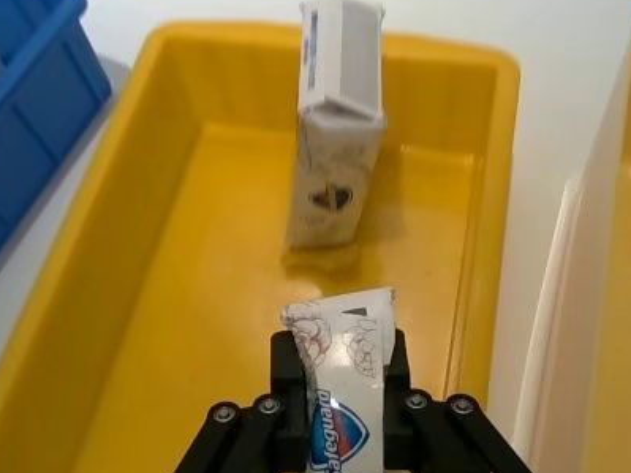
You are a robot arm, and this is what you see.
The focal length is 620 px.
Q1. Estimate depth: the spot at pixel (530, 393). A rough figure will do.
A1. 0.29 metres

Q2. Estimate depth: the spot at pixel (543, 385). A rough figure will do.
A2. 0.29 metres

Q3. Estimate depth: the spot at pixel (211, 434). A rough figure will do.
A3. 0.15 metres

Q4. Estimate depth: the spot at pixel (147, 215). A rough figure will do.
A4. 0.31 metres

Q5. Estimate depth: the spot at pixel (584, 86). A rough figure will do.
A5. 0.37 metres

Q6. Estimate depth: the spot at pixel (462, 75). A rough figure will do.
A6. 0.29 metres

